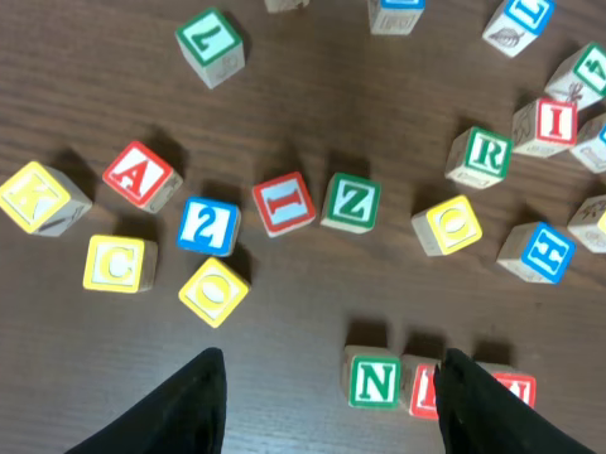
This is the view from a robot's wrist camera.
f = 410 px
Operator: If this image were spun half a turn, would the gripper appear right of the wooden cube at column 446, row 225?
Robot: yes
Operator: To bring the wooden cube at column 446, row 225 toward the wooden block at column 213, row 291, should the gripper drag it rightward in the image?
Robot: no
